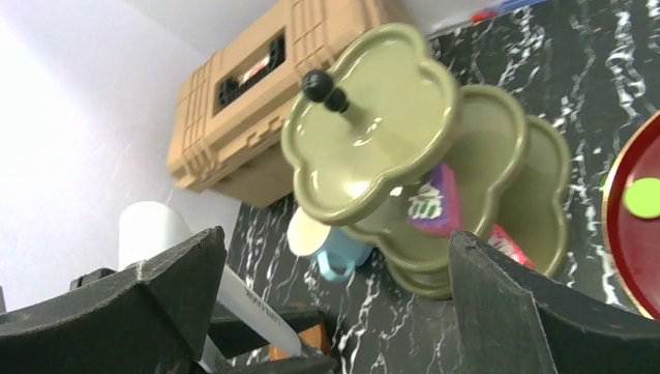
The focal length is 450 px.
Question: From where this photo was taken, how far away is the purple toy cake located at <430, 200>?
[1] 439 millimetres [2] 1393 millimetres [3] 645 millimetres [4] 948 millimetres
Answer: 1

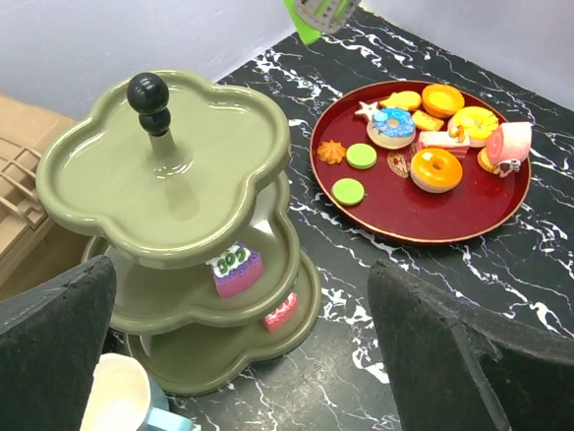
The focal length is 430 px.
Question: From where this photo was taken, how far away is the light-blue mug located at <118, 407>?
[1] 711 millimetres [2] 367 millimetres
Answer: 2

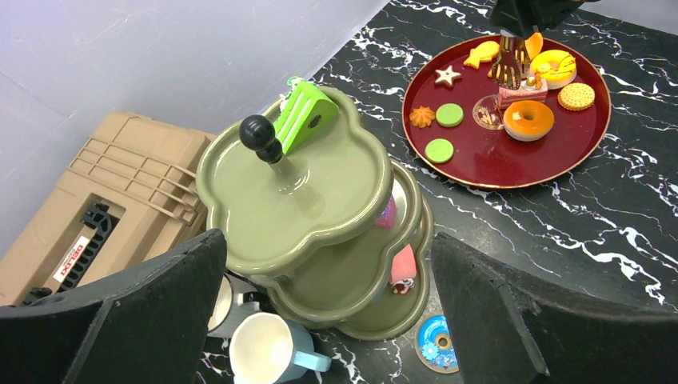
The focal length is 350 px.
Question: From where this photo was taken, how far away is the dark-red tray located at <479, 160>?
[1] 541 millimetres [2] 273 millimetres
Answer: 1

